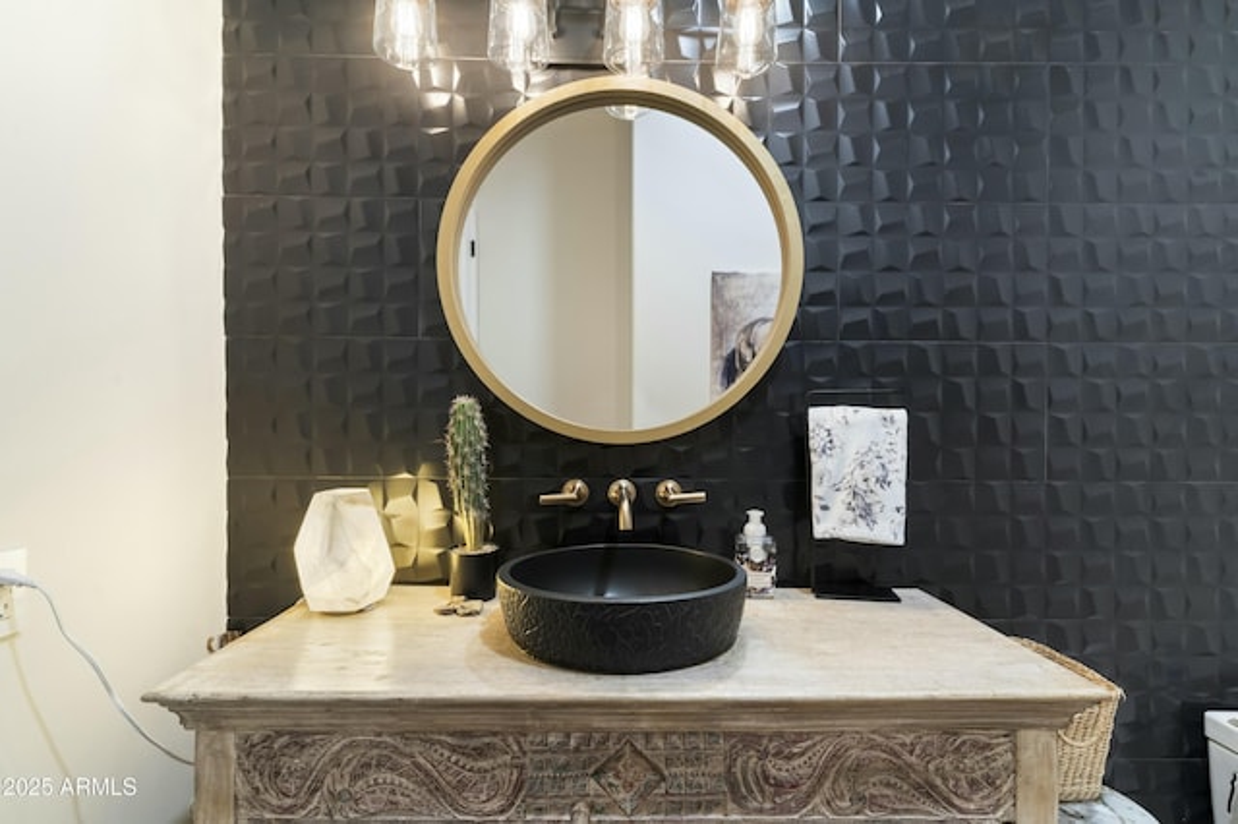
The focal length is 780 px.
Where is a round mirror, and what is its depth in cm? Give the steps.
Location: (619, 262)
Opposite edges: (538, 99), (705, 420)
Size in pixels = √((705 - 538)² + (420 - 99)²) = 362 px
Actual size ≈ 69.0 cm
Depth = focal length · actual size / size in pixels = 780 · 69.0 / 362 = 148.7 cm
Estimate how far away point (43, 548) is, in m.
1.120
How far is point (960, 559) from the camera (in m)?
1.534
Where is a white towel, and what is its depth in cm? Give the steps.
Location: (859, 472)
Opposite edges: (854, 407), (865, 542)
Size in pixels = √((865 - 854)² + (542 - 407)²) = 135 px
Actual size ≈ 25.2 cm
Depth = focal length · actual size / size in pixels = 780 · 25.2 / 135 = 145.6 cm
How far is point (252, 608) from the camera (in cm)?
152.2
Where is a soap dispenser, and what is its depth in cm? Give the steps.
Location: (757, 556)
Opposite edges: (751, 509), (763, 596)
Size in pixels = √((763 - 751)² + (596 - 509)²) = 88 px
Actual size ≈ 16.2 cm
Depth = focal length · actual size / size in pixels = 780 · 16.2 / 88 = 143.6 cm
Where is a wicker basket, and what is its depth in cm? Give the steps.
Location: (1082, 734)
Opposite edges: (1072, 658), (1090, 799)
Size in pixels = √((1090 - 1072)² + (799 - 658)²) = 142 px
Actual size ≈ 25.0 cm
Depth = focal length · actual size / size in pixels = 780 · 25.0 / 142 = 137.3 cm
